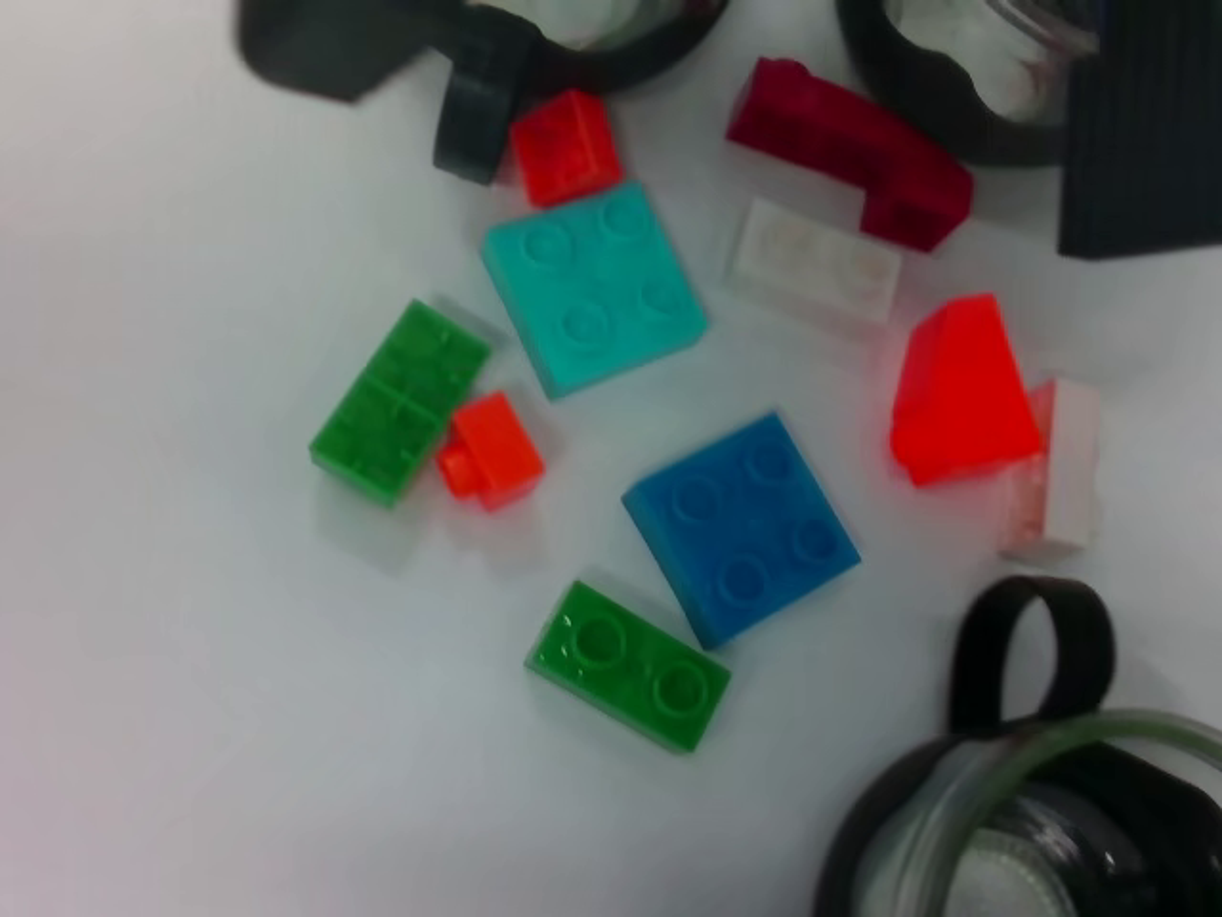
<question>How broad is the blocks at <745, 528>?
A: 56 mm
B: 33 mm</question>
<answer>B</answer>
